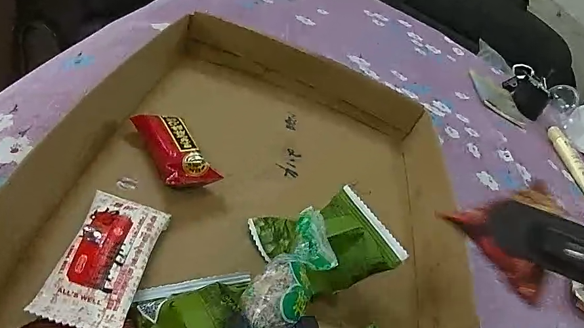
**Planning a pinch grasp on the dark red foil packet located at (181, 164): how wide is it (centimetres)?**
Around 2.4 cm

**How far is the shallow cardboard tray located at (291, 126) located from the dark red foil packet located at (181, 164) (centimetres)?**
Around 10.6 cm

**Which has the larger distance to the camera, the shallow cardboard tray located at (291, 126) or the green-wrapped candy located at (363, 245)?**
The shallow cardboard tray

